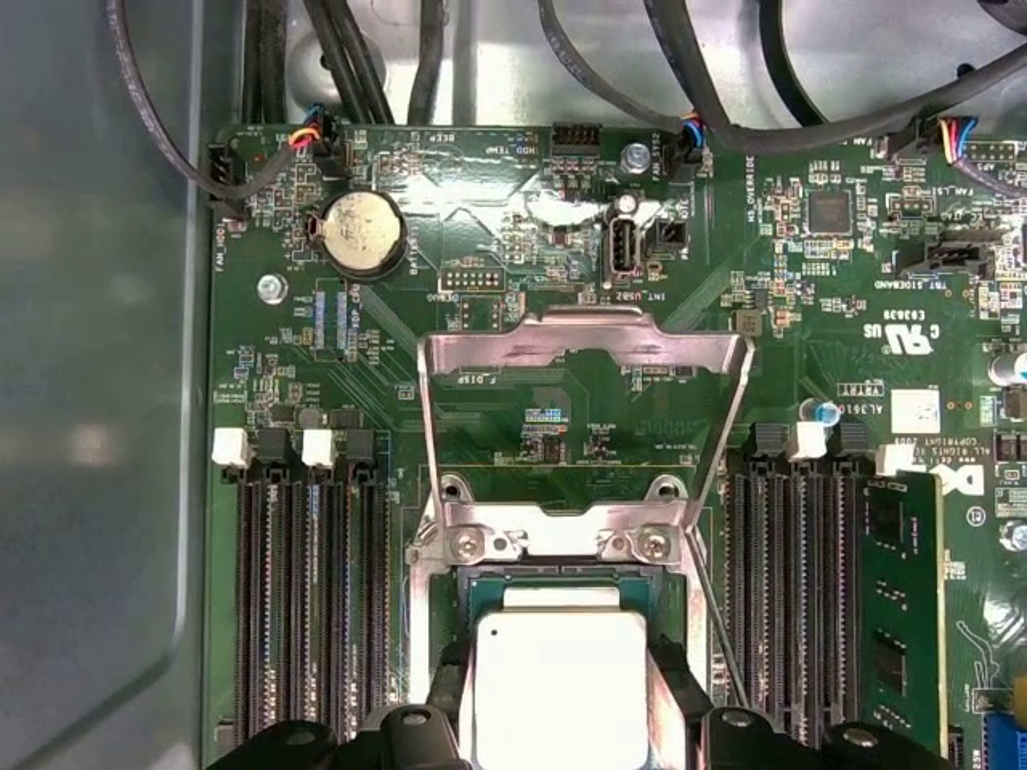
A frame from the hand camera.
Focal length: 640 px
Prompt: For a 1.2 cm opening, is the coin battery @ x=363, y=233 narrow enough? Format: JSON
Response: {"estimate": false}

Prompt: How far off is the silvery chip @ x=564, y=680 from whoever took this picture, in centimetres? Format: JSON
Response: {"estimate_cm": 14.4}

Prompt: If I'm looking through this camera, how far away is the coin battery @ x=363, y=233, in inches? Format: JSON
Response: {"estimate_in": 6.3}

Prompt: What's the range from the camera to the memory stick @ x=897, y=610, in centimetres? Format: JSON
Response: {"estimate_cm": 14.4}

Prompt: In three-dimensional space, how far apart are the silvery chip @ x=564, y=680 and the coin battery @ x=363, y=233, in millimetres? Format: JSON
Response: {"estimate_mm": 118}

